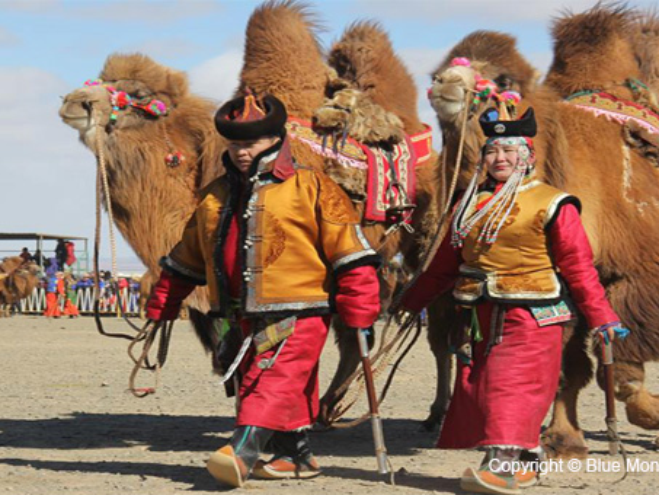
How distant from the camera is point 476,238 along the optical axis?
20.8ft

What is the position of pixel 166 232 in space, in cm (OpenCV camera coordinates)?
(-96, -9, 798)

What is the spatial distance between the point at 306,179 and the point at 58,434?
3140 mm

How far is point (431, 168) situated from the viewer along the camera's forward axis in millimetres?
8706

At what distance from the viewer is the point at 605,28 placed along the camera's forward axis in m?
8.83

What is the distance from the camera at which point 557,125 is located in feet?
24.7

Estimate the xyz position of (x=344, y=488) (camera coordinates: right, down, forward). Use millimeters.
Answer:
(68, 1129, 6367)

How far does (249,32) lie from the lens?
28.0 ft

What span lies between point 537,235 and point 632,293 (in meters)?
1.50

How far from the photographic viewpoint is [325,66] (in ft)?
28.5

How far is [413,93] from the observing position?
9018 mm

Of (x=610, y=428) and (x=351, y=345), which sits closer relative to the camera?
(x=610, y=428)

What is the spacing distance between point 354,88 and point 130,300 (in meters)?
29.1

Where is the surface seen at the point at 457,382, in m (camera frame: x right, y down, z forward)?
(0.60, 0.63, 6.40)

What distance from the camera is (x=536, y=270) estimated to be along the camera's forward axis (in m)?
6.25

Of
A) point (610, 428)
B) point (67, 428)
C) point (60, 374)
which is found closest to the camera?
point (610, 428)

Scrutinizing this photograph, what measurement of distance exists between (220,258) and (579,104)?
2.86 metres

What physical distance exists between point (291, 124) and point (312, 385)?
205 cm

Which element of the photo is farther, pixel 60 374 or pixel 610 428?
pixel 60 374

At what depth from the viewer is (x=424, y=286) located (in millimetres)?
6596

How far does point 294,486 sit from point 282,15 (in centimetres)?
337

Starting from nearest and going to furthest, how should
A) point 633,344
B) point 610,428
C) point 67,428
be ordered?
1. point 610,428
2. point 633,344
3. point 67,428
